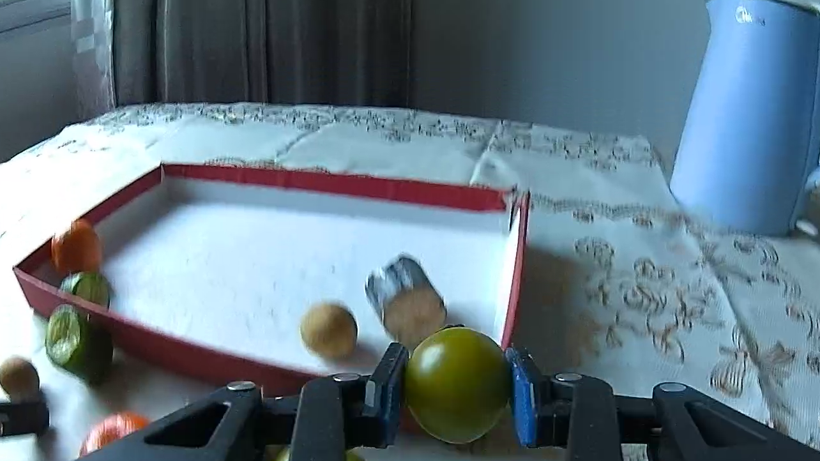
Suppose the robot picks up the green fruit at 458,373, then the blue kettle. Which way does its hand move between the picks, left or right? right
Printed on a clear overhead transparency and flipped over, which side of the blue kettle would the green fruit at 458,373 show up on, right or left? right
Is `depth(the blue kettle) - depth(the green fruit at 458,373)` positive or negative? positive
If the green fruit at 458,373 and the blue kettle were towed in a line straight toward the camera, would the blue kettle be in front? no
